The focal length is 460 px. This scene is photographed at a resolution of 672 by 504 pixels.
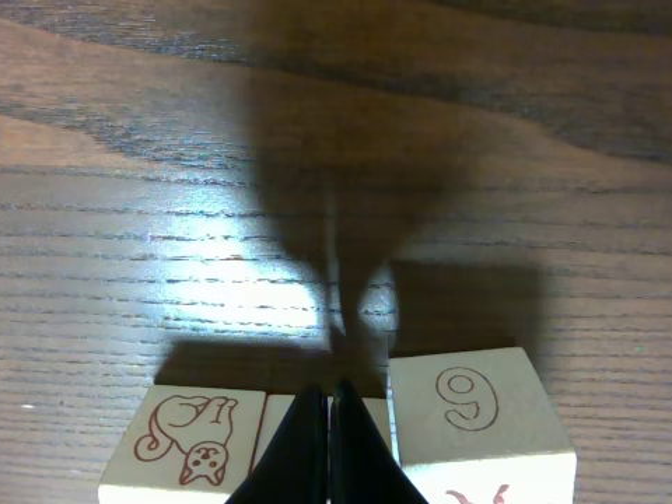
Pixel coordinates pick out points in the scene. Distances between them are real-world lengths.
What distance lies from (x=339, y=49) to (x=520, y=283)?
0.06 meters

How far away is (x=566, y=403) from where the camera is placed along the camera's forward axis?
0.373ft

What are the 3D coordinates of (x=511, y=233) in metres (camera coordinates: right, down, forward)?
(0.036, -0.004, 0.094)

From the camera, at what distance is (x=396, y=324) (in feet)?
0.34

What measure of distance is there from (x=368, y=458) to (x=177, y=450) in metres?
0.05

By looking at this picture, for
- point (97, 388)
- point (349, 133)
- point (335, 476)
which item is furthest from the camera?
point (97, 388)

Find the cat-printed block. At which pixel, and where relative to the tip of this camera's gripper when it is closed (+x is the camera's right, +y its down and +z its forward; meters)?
[191,440], offset (-0.029, 0.008, 0.005)

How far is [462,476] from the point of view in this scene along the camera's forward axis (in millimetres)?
86

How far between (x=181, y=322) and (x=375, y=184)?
0.06 m

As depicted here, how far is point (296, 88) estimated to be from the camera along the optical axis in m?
0.08

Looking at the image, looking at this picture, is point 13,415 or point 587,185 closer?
point 587,185

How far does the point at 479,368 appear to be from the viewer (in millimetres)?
102

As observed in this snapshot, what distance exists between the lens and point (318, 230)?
95mm

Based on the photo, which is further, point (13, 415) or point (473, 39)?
point (13, 415)

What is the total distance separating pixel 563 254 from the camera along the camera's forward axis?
0.10 m

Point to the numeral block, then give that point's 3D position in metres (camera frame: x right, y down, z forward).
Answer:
(478, 405), at (0.029, 0.032, 0.094)

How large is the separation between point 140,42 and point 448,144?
2.33 inches

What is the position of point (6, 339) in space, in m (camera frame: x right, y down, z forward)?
(-0.083, 0.022, 0.110)

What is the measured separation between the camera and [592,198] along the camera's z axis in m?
0.09
